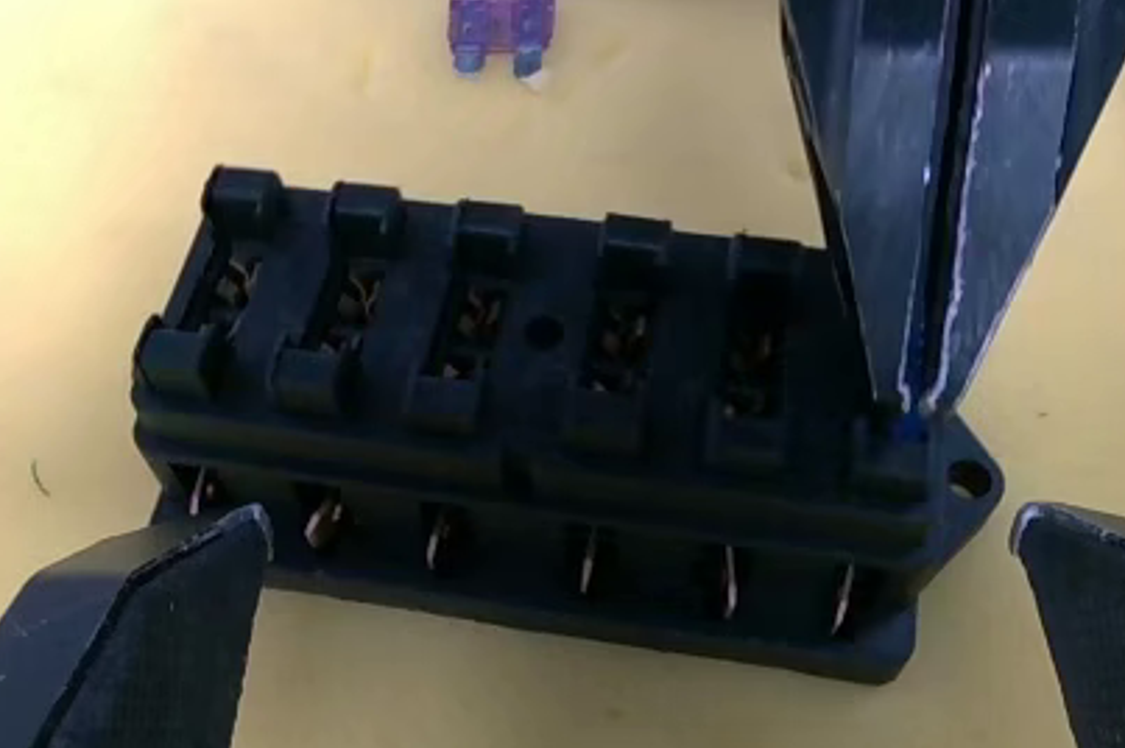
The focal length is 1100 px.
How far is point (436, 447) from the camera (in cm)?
13.1
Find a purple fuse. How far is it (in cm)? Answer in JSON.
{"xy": [489, 18], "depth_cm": 20.2}
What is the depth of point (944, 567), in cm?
14.9
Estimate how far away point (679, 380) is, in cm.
13.0
